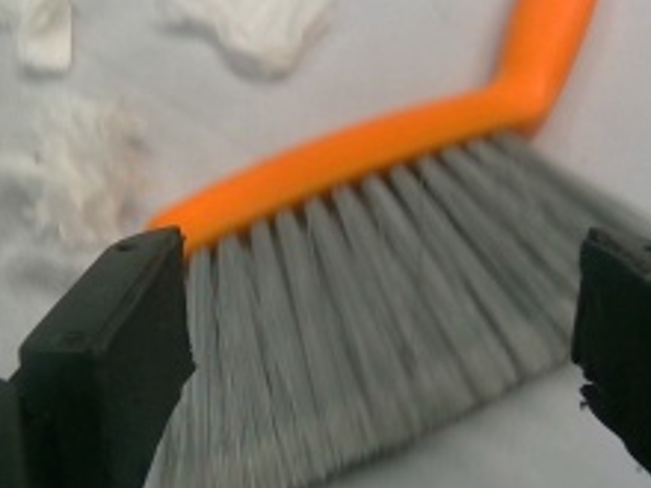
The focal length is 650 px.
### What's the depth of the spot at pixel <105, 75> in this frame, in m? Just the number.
0.204

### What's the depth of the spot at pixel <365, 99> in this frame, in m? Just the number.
0.201

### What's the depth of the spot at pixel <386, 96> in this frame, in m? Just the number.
0.201

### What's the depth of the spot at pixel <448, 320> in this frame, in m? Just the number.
0.151

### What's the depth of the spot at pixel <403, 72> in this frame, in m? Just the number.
0.206

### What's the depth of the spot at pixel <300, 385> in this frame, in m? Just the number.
0.149

